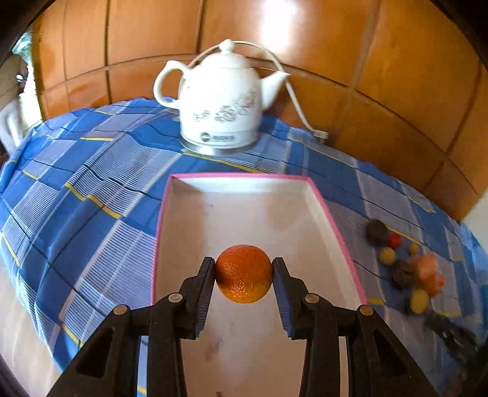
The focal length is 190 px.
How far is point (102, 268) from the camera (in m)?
0.155
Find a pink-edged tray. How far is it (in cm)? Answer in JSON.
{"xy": [332, 227], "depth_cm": 19.9}
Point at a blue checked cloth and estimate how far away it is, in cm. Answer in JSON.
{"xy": [91, 195], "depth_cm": 19.9}
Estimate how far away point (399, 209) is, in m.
0.307
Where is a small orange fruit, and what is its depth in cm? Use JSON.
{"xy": [244, 273], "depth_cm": 10.6}
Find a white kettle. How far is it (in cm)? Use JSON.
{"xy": [221, 101], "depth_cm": 24.2}
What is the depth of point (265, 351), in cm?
13.1
